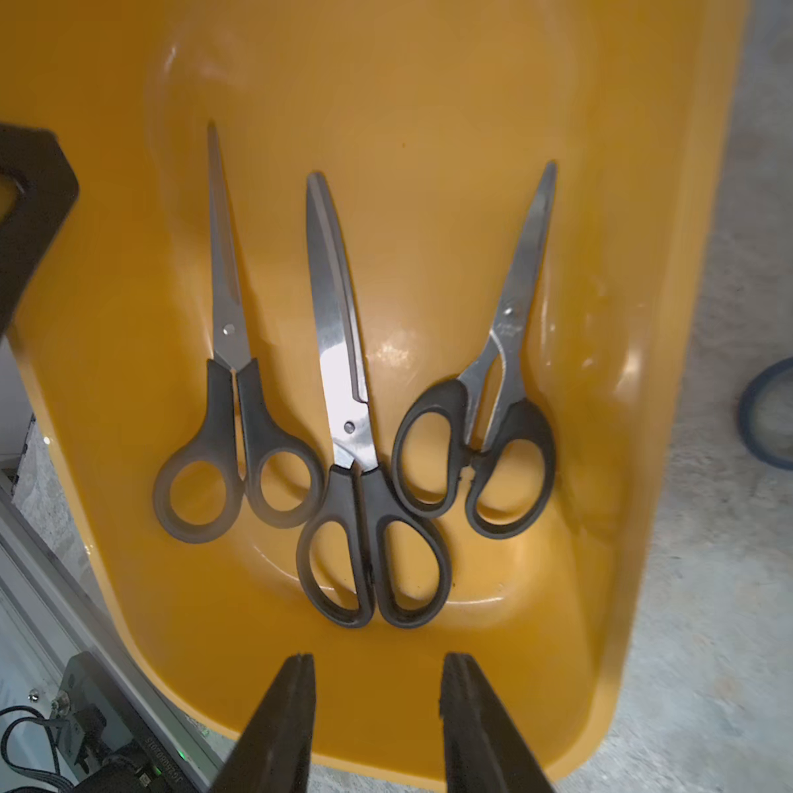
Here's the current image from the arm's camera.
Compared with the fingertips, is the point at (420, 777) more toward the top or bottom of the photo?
The point at (420, 777) is closer to the bottom edge than the fingertips.

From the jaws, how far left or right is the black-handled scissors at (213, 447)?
Probably 2.8 inches to the left.

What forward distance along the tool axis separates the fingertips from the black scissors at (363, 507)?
The black scissors at (363, 507): 3.3 inches.

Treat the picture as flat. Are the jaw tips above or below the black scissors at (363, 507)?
In the picture, the jaw tips are below the black scissors at (363, 507).

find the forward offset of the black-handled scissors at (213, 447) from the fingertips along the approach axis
3.6 inches along the approach axis.

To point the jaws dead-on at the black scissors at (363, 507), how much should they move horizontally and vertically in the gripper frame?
Move 0.4 inches to the left and 1.1 inches down.

